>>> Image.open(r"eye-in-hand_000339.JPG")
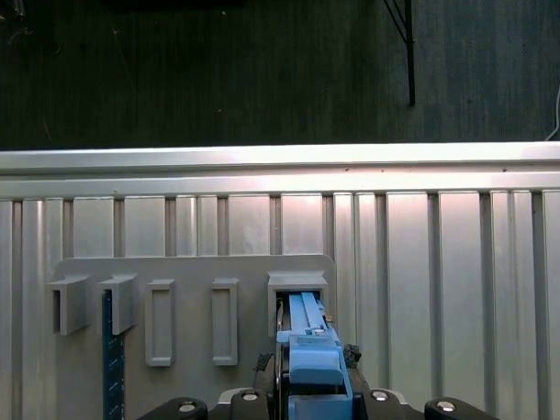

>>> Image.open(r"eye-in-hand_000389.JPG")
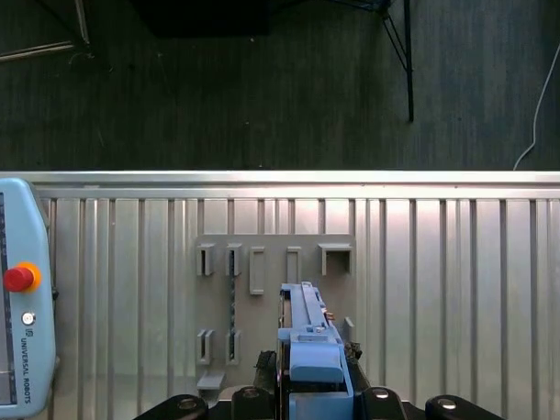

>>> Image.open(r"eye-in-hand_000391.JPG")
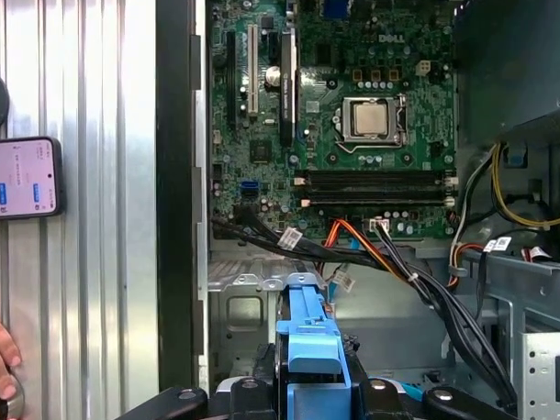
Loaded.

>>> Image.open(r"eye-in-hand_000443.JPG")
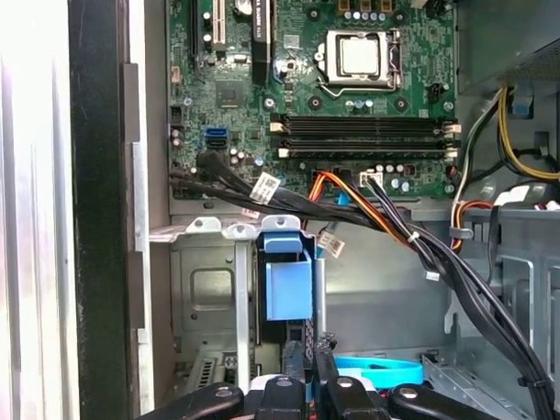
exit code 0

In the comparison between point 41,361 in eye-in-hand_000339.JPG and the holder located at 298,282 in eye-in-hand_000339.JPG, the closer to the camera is the holder located at 298,282 in eye-in-hand_000339.JPG.
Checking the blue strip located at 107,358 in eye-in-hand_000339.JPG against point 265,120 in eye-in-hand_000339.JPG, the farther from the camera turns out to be point 265,120 in eye-in-hand_000339.JPG.
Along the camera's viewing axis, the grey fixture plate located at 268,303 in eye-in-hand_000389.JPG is 0.463 metres out.
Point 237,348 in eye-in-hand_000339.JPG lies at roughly 0.255 metres from the camera.
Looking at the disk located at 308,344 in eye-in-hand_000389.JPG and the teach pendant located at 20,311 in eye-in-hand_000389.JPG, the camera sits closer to the disk.
